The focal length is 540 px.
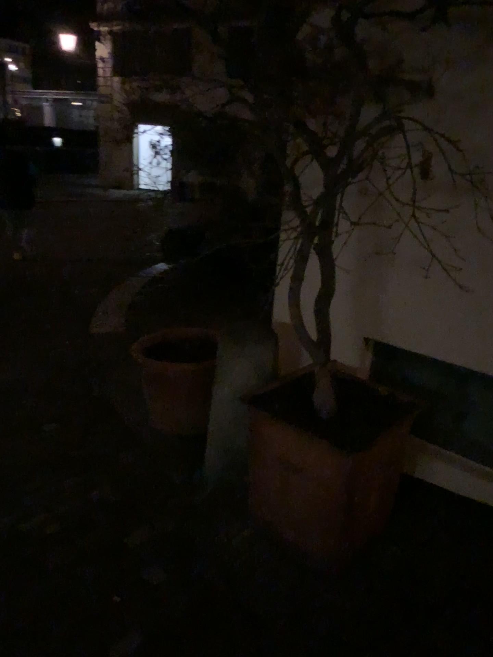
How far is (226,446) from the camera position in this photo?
2348 millimetres

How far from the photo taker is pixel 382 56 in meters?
1.80

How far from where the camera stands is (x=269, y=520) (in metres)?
2.10

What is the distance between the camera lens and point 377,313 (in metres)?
2.31

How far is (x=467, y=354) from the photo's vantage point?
2057 millimetres

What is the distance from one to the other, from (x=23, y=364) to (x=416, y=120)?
11.0ft

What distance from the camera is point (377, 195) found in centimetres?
148

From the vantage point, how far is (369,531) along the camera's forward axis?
207 cm

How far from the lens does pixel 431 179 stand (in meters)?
1.74

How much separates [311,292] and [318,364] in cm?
73

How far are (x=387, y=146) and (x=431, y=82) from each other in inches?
18.9

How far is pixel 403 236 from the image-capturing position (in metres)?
2.03

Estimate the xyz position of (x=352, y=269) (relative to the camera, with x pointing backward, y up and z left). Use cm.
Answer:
(-231, 22, -45)

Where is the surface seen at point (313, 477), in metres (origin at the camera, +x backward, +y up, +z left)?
(-1.82, -0.53, -0.23)

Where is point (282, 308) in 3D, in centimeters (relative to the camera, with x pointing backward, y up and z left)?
(-258, 6, -18)
